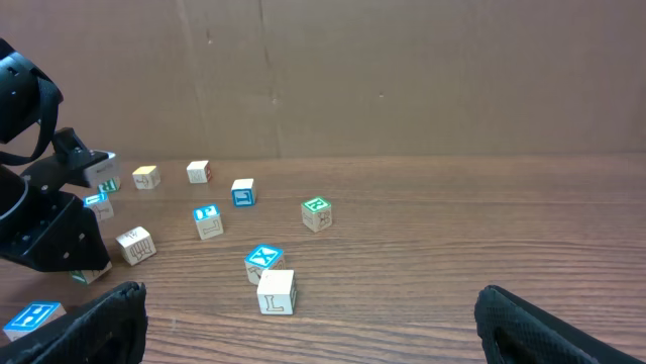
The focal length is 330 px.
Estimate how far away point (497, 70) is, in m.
0.531
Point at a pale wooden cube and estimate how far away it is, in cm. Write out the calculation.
Pixel: (277, 287)
Opposite edges: (276, 270), (276, 313)
Size in the image = 313 - 270 = 43 px
True size: about 3.9 cm
Distance from the camera = focal length * true size / size in the image = 330 * 3.9 / 43 = 29.9 cm
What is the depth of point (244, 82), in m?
0.591
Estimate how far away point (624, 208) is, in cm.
41.8
